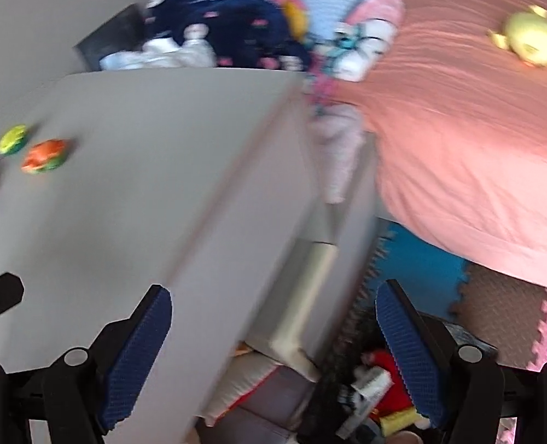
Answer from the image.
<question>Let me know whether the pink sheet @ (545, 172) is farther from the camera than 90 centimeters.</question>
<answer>No.</answer>
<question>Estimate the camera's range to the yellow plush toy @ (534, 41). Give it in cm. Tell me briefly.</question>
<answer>57.2 centimeters.</answer>
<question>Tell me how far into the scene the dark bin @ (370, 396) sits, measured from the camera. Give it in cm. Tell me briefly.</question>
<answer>66.6 centimeters or so.</answer>
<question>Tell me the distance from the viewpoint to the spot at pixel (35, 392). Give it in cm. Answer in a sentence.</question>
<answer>The spot at pixel (35, 392) sits about 6.2 centimeters away.</answer>
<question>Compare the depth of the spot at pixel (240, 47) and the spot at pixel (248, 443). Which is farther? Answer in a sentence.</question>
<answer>The spot at pixel (248, 443), it's more distant.</answer>
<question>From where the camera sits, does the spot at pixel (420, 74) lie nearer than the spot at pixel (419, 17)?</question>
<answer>Yes.</answer>
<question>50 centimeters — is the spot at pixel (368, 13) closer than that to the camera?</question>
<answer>No.</answer>
